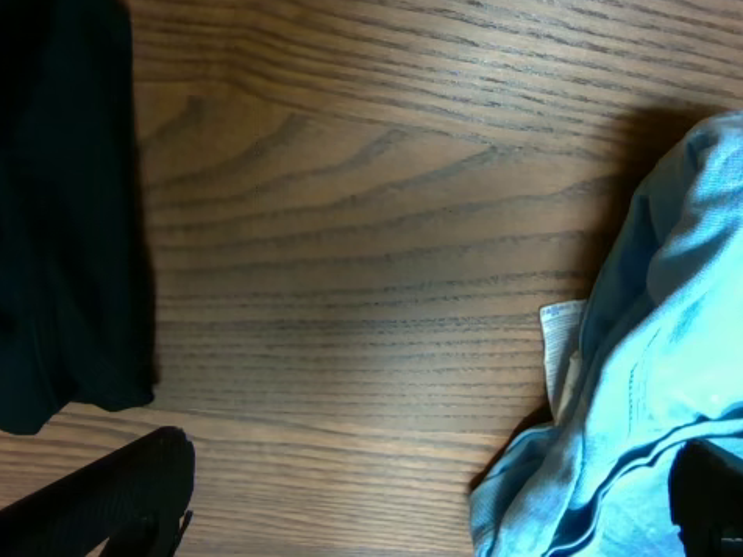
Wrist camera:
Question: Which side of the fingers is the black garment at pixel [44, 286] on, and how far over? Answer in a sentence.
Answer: The off-center distance of the black garment at pixel [44, 286] from the gripper centerline is 0.116 m to the left.

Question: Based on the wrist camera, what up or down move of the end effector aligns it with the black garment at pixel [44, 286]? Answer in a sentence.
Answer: The up/down move of the end effector in its own frame that lines it up with the black garment at pixel [44, 286] is 0.004 m up.

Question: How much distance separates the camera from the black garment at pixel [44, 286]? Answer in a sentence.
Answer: The estimated depth of the black garment at pixel [44, 286] from the camera is 0.149 m.

